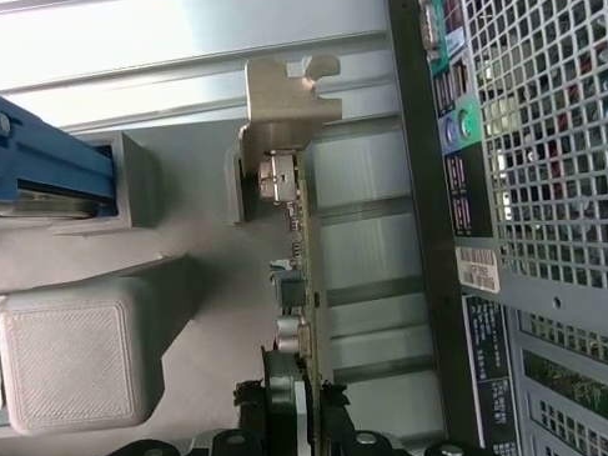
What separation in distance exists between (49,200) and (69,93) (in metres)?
0.106

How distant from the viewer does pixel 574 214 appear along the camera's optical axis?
0.146 m

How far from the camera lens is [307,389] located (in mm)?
140

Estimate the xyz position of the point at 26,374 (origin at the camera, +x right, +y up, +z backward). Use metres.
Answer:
(-0.053, -0.028, -0.089)

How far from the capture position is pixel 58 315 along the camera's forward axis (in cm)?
9.0

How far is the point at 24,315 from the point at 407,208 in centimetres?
18.9

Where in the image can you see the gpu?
[301, 281]

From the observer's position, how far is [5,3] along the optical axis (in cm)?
22.9

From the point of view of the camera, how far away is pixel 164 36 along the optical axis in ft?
0.771

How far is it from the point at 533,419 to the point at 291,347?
136mm

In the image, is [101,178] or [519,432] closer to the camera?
[101,178]

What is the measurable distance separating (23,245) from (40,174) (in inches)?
4.58

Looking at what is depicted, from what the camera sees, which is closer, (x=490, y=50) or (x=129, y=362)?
(x=129, y=362)

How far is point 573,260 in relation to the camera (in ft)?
0.482

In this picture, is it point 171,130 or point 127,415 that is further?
point 171,130

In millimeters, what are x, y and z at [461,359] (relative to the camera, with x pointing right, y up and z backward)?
(73, -62, -232)

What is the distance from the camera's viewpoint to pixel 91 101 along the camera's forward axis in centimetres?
23.3

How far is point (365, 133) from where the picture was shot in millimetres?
243
